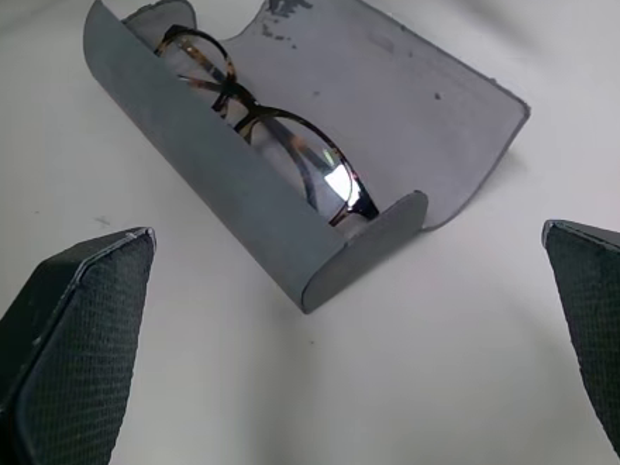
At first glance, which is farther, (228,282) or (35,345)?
(228,282)

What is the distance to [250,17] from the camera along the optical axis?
0.969ft

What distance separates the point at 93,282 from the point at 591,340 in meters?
0.07

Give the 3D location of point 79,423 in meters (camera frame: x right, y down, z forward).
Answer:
(-0.028, 0.024, 0.068)

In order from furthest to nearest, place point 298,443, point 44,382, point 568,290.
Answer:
point 298,443 → point 568,290 → point 44,382

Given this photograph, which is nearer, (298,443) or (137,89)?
(298,443)

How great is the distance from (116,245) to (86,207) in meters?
0.13

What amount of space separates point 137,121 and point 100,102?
0.04 m

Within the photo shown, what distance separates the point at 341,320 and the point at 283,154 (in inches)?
2.53

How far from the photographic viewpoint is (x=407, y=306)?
0.627 ft

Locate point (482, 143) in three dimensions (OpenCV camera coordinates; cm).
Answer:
(7.3, -3.8, 23.6)

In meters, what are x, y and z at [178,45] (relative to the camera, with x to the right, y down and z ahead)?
(-0.057, -0.081, 0.237)

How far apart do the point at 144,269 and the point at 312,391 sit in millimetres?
86

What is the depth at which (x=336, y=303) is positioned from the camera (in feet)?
0.62

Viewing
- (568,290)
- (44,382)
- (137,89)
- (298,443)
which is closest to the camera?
(44,382)

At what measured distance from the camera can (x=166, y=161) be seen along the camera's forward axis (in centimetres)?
22.6

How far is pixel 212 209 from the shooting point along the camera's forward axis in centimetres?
20.2

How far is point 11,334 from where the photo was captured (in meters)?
0.06

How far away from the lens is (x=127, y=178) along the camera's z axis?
0.22m

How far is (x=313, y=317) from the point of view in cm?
18.4

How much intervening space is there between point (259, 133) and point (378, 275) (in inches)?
2.79

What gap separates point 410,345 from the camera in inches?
7.10

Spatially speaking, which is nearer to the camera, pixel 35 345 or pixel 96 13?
pixel 35 345
